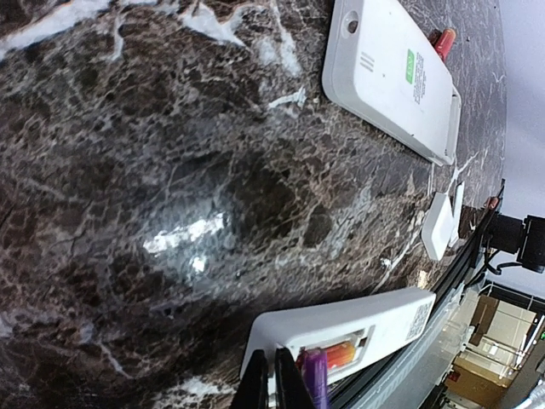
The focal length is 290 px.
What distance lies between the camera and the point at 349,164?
4.67 inches

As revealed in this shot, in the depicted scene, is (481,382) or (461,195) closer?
(461,195)

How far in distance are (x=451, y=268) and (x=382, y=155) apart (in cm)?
24.9

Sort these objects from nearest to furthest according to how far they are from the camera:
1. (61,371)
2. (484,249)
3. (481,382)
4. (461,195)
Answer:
(61,371) → (461,195) → (484,249) → (481,382)

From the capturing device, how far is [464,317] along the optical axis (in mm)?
500

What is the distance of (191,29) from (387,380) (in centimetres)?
29.6

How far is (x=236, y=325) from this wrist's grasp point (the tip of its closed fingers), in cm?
1.8

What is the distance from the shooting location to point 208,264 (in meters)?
0.087

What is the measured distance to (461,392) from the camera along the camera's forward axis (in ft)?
12.667

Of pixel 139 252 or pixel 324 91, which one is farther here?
pixel 324 91

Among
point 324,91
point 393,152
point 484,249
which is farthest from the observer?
point 484,249

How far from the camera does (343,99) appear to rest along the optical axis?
9.4cm

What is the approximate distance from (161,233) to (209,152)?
26mm

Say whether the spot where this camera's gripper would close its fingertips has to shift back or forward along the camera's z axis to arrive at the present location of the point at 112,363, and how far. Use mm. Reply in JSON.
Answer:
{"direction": "back", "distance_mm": 20}

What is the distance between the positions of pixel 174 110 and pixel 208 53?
0.061 feet

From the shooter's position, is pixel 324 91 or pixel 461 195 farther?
pixel 461 195

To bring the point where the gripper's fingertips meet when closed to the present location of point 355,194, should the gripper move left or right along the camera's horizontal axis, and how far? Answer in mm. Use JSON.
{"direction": "right", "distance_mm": 38}

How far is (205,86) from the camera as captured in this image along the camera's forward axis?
0.073 metres

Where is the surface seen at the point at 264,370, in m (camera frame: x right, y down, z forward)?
(0.000, 0.050, 0.079)

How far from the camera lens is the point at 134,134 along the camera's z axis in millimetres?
65

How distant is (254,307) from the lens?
0.103 meters

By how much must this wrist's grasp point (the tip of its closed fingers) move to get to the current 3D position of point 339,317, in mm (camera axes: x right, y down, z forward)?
(28, -8, 21)

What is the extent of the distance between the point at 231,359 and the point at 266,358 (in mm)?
22

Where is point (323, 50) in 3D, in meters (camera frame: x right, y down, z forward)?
(0.021, -0.057, 0.096)

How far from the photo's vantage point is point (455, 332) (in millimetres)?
465

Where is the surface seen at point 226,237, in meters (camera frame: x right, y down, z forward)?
(-0.012, 0.010, 0.089)

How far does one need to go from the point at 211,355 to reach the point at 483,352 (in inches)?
260.03
